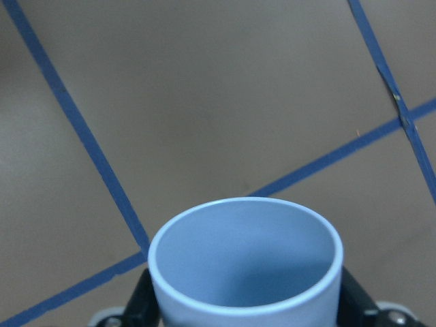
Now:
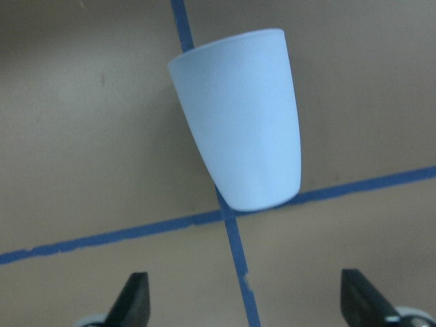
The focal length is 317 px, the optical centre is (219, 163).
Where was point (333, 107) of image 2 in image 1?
[224, 121]
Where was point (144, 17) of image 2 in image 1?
[6, 74]
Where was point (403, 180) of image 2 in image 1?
[308, 172]
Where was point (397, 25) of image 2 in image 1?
[262, 31]
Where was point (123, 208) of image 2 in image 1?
[37, 278]
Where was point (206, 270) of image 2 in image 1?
hidden
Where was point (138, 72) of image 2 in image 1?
[15, 132]
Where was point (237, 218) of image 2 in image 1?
hidden
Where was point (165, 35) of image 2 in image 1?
[35, 88]
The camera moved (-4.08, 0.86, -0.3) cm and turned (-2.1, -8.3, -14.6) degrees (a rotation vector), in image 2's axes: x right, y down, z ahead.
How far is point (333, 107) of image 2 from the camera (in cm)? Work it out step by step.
Match in image 1: (224, 121)
Lens distortion: small
Corrected for the turn = (224, 121) rotated by (2.1, 8.3, 14.6) degrees = (282, 117)
Parallax in x = 282 - 333 = -51 px
Pixels from centre = 282 - 219 = 63 px
Depth = (focal length × move right - pixels from centre × move ahead) / parallax = (317 × (-4.08) - 63 × (-0.3)) / (-51) = (-1293.36 - (-18.9)) / (-51) = -1274.46 / (-51) = 25.0 cm
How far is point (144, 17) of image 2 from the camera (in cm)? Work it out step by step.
Match in image 1: (6, 74)
Lens distortion: small
Corrected for the turn = (6, 74) rotated by (2.1, 8.3, 14.6) degrees = (92, 26)
Parallax in x = 92 - 144 = -52 px
Pixels from centre = 92 - 219 = -127 px
Depth = (focal length × move right - pixels from centre × move ahead) / parallax = (317 × (-4.08) - (-127) × (-0.3)) / (-52) = (-1293.36 - 38.1) / (-52) = -1331.46 / (-52) = 25.6 cm
